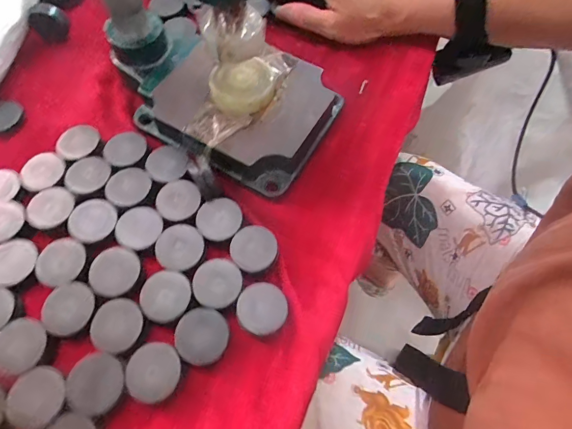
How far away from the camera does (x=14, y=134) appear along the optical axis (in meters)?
0.316

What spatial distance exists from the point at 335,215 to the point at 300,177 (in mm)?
40

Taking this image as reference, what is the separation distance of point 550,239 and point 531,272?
0.037 metres

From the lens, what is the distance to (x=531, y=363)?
22.2cm

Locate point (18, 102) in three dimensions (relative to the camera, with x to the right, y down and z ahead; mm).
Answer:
(-230, -96, 327)

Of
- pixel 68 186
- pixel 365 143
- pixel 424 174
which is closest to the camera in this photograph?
pixel 68 186

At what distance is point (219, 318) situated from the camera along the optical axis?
0.795 feet

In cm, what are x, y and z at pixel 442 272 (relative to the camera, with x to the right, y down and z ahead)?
(18.9, 7.0, 45.8)

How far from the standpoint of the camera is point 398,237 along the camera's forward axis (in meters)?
0.482

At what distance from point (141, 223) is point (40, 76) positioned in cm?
18.9

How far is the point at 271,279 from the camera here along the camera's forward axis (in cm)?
25.4

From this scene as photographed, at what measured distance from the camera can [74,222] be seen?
26.8cm

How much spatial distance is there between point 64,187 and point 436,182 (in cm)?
38.6

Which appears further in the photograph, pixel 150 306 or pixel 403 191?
pixel 403 191

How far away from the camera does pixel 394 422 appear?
1.154 feet

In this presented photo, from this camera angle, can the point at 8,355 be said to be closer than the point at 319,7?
Yes

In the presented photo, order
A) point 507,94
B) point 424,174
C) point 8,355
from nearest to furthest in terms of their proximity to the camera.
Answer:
point 8,355 < point 424,174 < point 507,94

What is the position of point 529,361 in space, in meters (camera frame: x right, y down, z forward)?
(0.144, 0.087, 0.225)

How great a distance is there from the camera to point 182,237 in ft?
0.868

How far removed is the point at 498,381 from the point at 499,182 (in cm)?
64.6

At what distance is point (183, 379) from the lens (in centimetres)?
23.0

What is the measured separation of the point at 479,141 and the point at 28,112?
69.7 cm

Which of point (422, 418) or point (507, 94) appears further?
point (507, 94)
